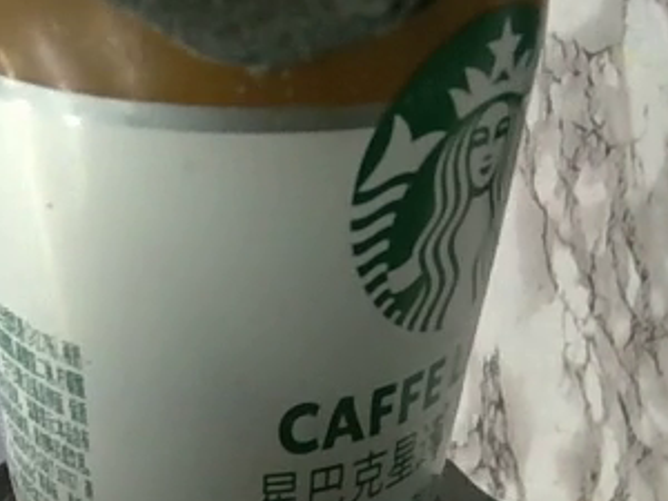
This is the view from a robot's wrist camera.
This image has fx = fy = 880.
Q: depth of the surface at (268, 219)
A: 6 cm
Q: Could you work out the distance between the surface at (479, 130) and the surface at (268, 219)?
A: 2 cm
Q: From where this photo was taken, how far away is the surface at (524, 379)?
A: 40 cm
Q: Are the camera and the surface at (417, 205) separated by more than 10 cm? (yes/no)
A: no
